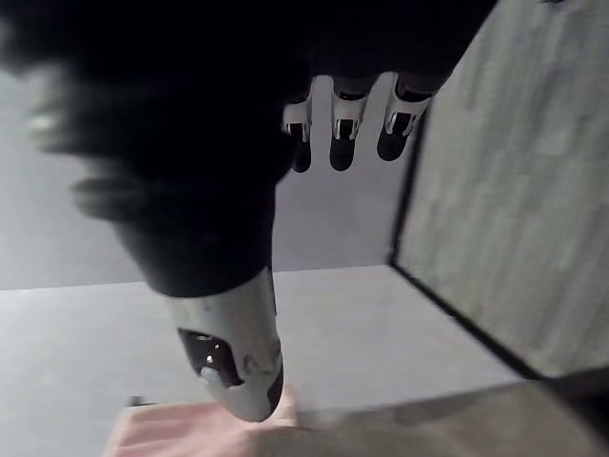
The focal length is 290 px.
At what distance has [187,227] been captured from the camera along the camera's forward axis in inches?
1.97

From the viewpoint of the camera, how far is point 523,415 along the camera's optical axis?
13.7cm

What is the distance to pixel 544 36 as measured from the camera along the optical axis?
71.7 cm

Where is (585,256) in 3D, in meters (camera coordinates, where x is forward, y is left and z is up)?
(0.674, -0.684, -0.042)

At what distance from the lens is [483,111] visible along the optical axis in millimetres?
928

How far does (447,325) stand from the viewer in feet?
3.361

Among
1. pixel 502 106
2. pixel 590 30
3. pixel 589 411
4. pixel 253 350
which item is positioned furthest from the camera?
pixel 502 106

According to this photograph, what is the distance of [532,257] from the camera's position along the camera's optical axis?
0.805 metres

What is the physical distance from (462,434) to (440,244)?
1173 mm

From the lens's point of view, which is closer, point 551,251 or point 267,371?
point 267,371

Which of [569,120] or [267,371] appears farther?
[569,120]

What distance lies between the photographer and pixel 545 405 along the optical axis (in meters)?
0.142

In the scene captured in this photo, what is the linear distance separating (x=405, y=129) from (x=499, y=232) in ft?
3.051

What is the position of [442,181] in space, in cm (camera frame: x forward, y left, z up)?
(113.4, -57.6, 22.6)

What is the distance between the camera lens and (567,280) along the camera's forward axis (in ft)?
2.370

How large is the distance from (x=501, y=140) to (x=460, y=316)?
2.037 feet

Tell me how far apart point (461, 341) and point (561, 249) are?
39.4 cm

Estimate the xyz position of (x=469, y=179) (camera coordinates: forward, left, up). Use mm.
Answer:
(1003, -602, 206)

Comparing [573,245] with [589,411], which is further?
[573,245]

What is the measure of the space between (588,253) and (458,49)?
0.889 metres

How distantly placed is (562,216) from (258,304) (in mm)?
942

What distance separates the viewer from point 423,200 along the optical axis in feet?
4.140

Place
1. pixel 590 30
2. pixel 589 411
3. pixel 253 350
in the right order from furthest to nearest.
1. pixel 590 30
2. pixel 589 411
3. pixel 253 350
